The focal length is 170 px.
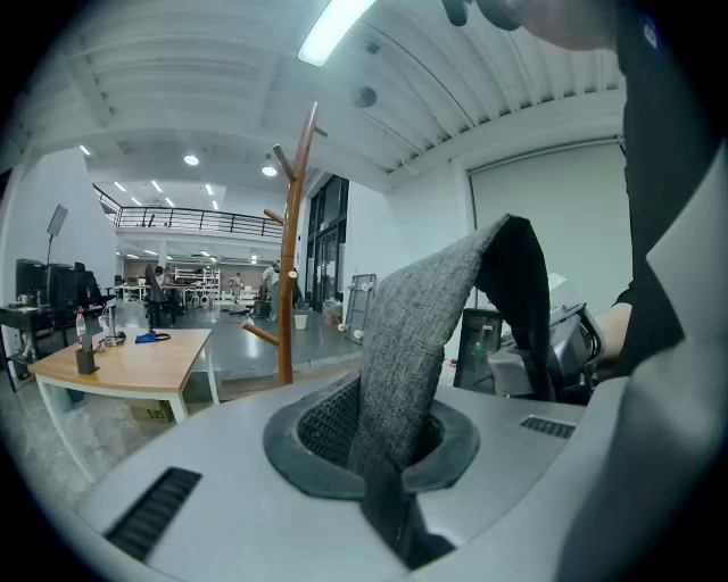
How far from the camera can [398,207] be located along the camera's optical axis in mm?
2320

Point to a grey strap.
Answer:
(423, 331)

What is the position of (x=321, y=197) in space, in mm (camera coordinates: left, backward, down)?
(1465, -5258, -3087)

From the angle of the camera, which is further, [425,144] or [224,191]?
[224,191]

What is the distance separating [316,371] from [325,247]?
379.8cm

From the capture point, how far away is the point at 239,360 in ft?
5.54

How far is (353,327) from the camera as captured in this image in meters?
2.87

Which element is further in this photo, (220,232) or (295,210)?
(220,232)

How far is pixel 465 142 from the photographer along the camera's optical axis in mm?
1395

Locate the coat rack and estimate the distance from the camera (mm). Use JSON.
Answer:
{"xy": [289, 249], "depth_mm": 370}

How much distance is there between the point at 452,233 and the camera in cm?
170.7

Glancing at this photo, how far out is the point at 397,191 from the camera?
2343mm

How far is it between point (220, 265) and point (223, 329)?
3.85 metres

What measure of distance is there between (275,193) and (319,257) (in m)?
3.21

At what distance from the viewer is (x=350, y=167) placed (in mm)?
2006

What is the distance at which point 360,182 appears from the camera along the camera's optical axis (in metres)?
2.28

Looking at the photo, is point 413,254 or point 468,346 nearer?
point 468,346

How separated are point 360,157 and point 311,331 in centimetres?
304.0

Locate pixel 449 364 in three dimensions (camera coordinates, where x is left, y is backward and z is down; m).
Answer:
(-0.829, -1.503, 0.738)
